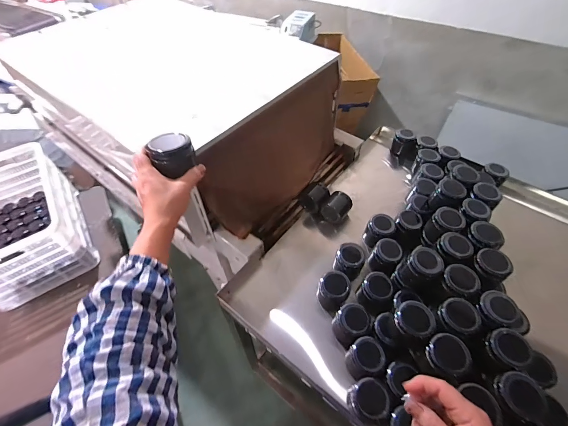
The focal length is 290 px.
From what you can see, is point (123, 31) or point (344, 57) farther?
point (344, 57)

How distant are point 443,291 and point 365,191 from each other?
16.18 inches

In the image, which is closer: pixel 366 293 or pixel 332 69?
pixel 366 293

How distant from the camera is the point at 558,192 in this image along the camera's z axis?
1.52 metres

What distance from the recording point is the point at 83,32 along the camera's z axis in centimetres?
100.7

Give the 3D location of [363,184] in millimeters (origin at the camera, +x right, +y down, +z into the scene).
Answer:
(256, -92, 928)

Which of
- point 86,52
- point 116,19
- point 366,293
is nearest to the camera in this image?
point 366,293

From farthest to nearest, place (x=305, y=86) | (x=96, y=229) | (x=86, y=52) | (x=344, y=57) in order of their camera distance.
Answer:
(x=344, y=57) > (x=96, y=229) > (x=86, y=52) > (x=305, y=86)

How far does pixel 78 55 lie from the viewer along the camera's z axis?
3.088 feet

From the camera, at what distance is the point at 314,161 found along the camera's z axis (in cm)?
86.5

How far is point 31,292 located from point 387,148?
1.62 meters

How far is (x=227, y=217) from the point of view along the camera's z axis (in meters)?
0.71

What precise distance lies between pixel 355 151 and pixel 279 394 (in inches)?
38.85

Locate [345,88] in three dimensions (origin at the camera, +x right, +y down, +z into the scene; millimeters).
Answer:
(386, -786, 1811)

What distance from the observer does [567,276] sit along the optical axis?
0.66 m

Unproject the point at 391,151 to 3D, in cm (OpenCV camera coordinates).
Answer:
(37.6, -21.7, 100.6)

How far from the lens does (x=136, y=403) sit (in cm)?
24.5

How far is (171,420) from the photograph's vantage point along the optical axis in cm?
26.5

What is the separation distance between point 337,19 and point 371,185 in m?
1.55

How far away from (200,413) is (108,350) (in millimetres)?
1186

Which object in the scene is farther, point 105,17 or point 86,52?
point 105,17

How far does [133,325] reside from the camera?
0.30 meters

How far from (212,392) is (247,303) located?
524 millimetres
